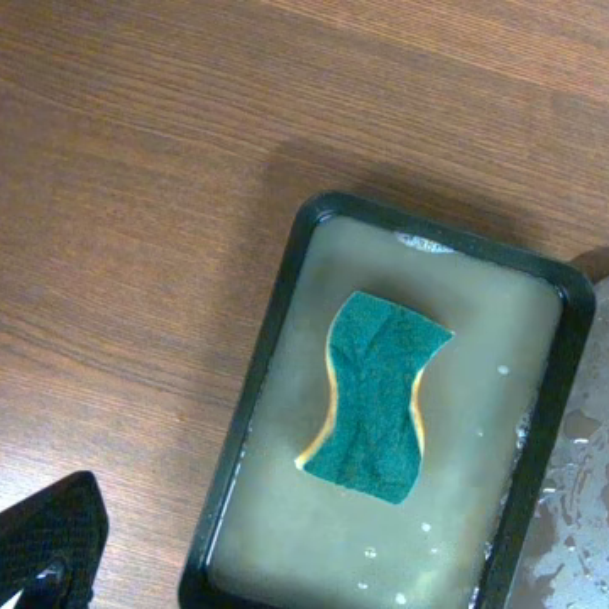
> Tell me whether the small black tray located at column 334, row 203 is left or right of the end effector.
Left.
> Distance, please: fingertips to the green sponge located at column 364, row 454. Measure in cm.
24 centimeters.
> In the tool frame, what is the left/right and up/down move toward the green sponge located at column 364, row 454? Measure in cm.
Left: 1 centimeter, down: 15 centimeters.
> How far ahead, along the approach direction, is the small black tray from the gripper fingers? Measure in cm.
28 centimeters.
